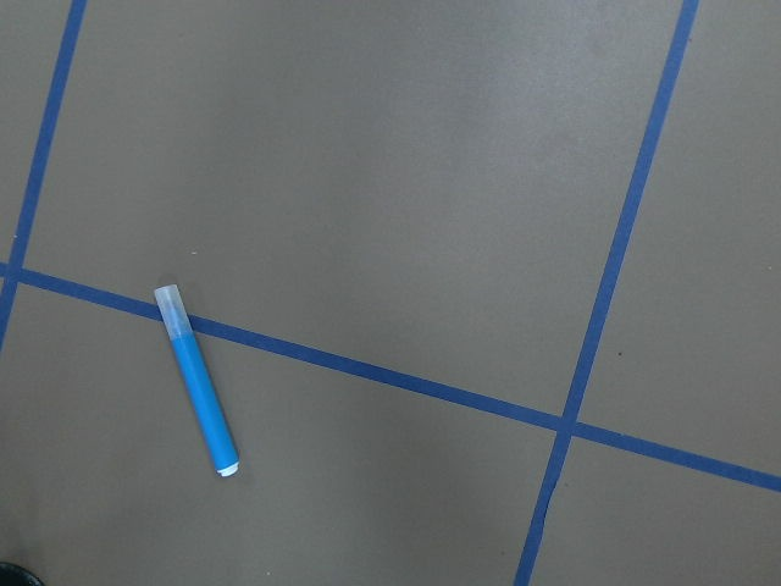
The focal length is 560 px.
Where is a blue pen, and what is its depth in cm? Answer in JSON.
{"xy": [169, 299], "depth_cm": 37.6}
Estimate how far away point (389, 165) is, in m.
0.383
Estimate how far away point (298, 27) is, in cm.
38.3
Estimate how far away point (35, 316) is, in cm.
38.9
